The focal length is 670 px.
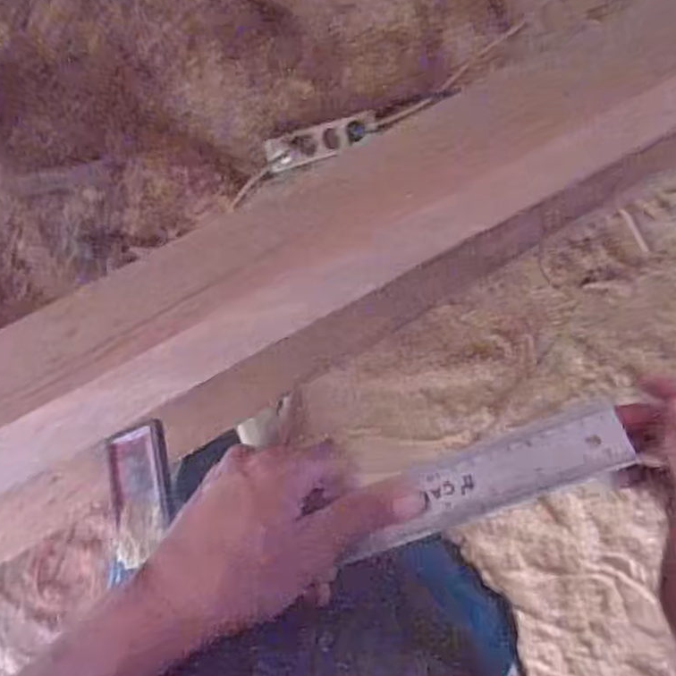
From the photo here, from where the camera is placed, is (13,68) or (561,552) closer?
(13,68)

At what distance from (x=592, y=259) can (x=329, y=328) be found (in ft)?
1.784

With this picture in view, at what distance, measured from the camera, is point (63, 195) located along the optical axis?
103.1 cm

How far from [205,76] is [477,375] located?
0.725 meters

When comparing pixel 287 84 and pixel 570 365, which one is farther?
pixel 570 365

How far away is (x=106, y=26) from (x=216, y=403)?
63.6 centimetres

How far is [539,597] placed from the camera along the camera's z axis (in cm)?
130.0

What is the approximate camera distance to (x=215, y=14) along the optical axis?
109.6cm

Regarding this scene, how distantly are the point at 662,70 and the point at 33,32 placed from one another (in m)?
1.113

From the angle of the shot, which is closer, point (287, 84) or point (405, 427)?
point (287, 84)

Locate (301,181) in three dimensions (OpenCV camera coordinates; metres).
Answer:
(-0.061, -0.261, 1.116)

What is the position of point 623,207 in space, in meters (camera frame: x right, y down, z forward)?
(0.562, -0.258, 1.306)

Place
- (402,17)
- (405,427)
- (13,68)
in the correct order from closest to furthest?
(13,68) < (402,17) < (405,427)

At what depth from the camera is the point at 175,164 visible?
107.3 centimetres

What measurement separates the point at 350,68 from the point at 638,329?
2.518ft

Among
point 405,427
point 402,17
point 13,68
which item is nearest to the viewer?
point 13,68

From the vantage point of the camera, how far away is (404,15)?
3.740ft

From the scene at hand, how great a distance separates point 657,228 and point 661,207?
0.042 metres

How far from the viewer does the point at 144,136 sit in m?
1.062

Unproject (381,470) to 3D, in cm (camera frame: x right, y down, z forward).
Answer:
(8.2, 25.1, 126.3)

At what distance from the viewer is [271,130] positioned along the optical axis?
1086mm

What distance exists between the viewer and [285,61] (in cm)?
111.9

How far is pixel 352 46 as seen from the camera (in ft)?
3.635
